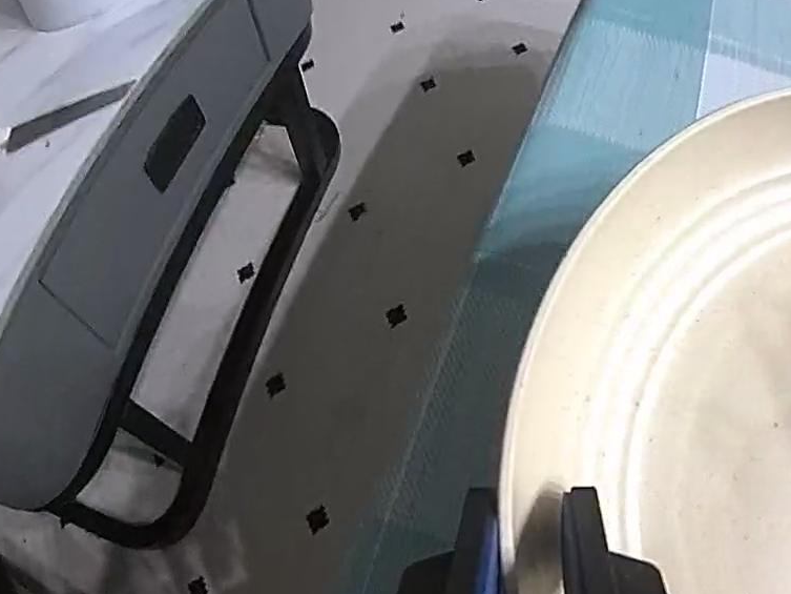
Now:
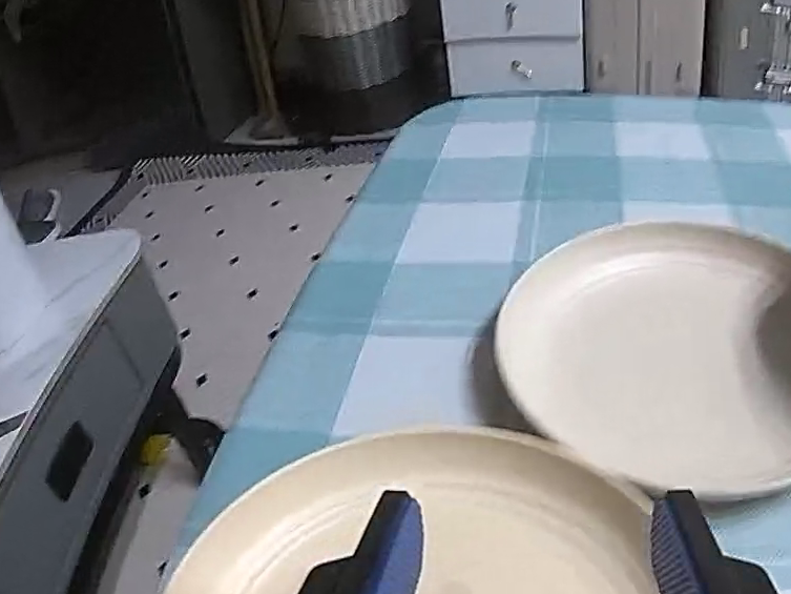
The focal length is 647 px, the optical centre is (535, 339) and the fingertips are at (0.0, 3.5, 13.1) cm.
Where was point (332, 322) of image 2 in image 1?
[656, 23]
